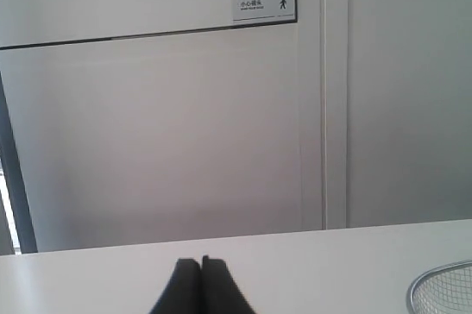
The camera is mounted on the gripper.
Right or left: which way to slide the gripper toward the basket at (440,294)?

Right

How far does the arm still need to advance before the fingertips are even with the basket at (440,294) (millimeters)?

~278 millimeters

